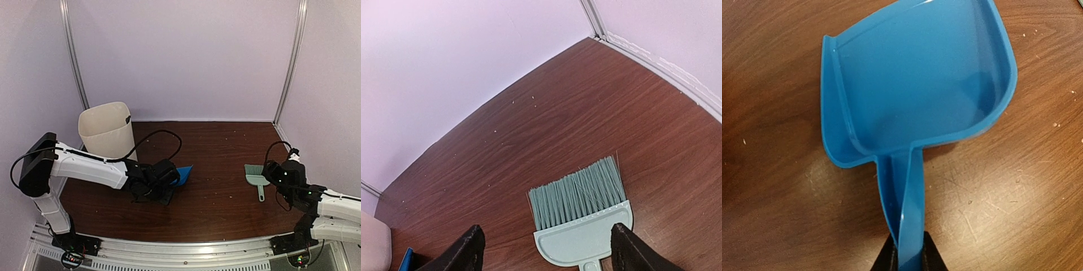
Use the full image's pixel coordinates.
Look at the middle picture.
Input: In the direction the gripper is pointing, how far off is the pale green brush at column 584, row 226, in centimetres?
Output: 7.7 cm.
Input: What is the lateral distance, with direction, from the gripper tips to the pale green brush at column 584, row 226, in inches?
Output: Right 1.7 in.
